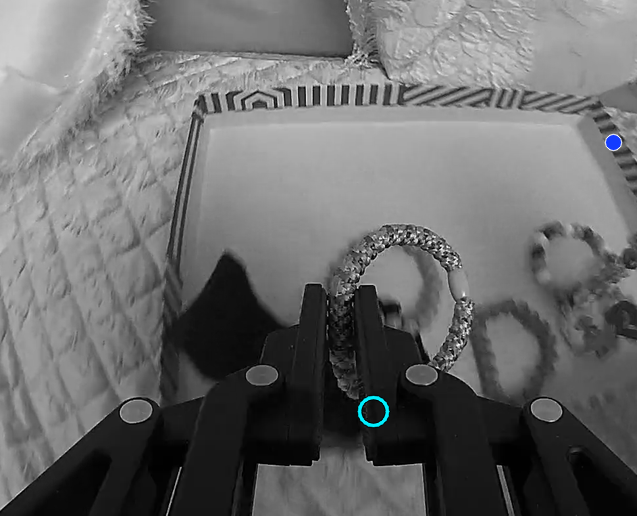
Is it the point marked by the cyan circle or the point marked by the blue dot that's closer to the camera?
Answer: the point marked by the cyan circle
